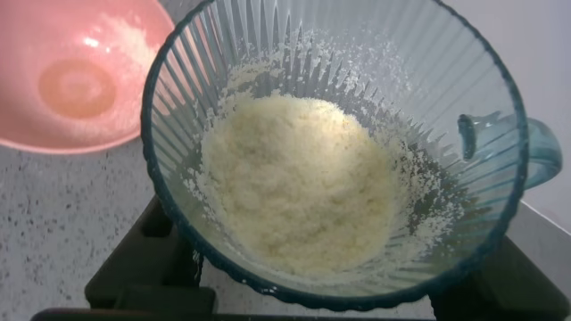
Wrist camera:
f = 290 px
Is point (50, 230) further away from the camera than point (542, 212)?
nope

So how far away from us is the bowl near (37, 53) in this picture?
230 mm

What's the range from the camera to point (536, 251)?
560 mm

